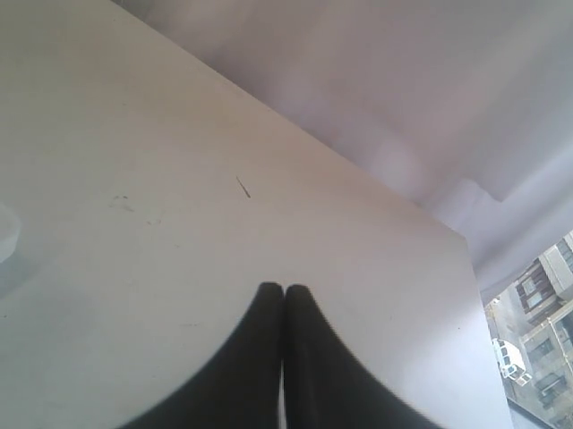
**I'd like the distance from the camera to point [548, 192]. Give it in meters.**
0.679 meters.

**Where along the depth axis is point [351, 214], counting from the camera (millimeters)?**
Around 562 millimeters.

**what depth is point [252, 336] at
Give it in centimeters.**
8.7 centimeters from the camera.

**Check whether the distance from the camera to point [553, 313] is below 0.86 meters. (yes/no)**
No.

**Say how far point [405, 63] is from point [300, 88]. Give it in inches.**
roughly 6.6 inches

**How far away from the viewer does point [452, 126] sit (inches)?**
I'd estimate 26.8 inches.

